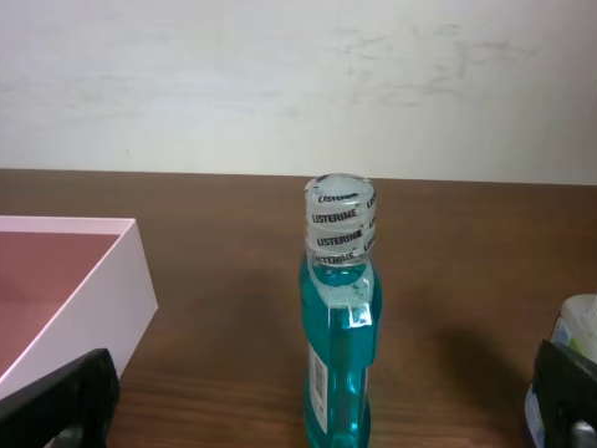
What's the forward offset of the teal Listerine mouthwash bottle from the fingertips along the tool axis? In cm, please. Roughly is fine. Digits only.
8
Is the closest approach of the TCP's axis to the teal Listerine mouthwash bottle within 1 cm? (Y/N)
N
